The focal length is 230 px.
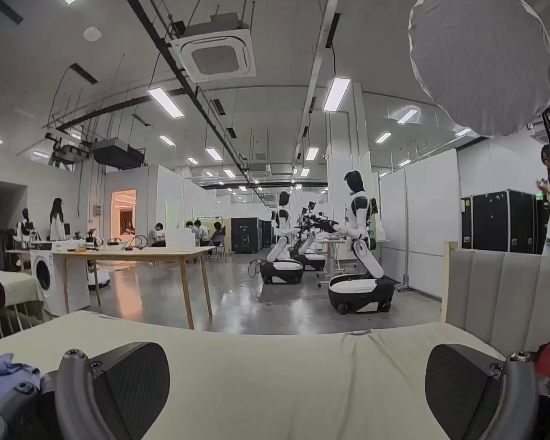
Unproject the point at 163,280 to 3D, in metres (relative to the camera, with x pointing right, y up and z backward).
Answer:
(-2.279, -1.166, -4.182)

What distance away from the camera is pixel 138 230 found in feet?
21.023

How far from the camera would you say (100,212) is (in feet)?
20.857

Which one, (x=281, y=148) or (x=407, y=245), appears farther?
(x=281, y=148)

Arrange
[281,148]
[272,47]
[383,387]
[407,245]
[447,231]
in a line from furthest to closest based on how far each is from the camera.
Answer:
[281,148]
[272,47]
[407,245]
[447,231]
[383,387]

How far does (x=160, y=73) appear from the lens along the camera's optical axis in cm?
468.0

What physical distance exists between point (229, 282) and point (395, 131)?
756.7 centimetres

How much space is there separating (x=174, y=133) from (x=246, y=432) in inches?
370.35

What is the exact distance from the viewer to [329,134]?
5.902 m

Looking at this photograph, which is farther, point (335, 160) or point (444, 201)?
point (335, 160)

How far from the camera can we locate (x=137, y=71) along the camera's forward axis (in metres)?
4.651

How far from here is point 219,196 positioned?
27.741ft

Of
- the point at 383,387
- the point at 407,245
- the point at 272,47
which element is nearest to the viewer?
the point at 383,387

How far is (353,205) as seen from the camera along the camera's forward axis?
2275mm

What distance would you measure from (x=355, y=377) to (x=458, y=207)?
227.5 cm

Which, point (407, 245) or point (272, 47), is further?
point (272, 47)

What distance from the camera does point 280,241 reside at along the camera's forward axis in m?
3.763

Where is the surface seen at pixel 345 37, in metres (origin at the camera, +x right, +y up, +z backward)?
(1.425, 4.107, -3.880)

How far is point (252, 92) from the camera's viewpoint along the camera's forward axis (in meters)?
6.419

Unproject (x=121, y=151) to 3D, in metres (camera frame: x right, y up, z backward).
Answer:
(-4.450, 2.035, -5.560)

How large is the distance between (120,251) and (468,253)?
2517mm

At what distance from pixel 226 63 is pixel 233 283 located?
354.2cm

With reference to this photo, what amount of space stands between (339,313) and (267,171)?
284.54 inches
